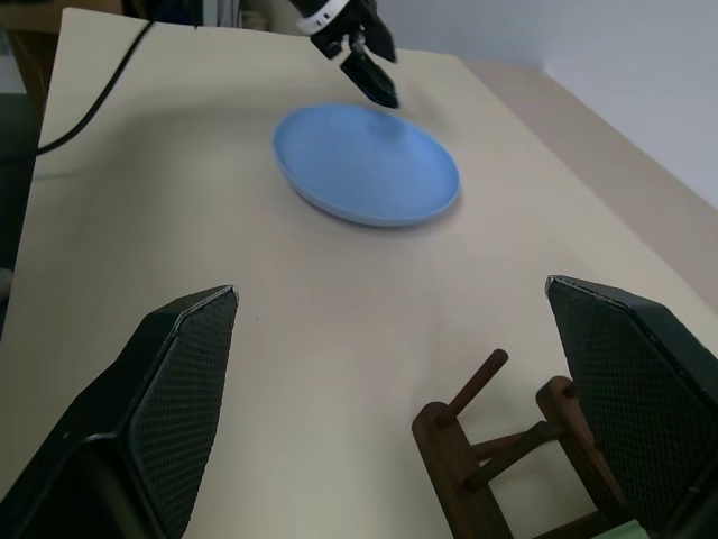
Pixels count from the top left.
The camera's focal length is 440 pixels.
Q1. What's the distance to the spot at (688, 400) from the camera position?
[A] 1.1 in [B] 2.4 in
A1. [B]

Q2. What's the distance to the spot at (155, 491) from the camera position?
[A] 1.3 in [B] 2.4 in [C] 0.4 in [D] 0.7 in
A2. [B]

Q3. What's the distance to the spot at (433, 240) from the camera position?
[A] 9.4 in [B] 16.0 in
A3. [B]

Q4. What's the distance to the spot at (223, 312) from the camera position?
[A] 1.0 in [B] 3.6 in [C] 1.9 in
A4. [B]

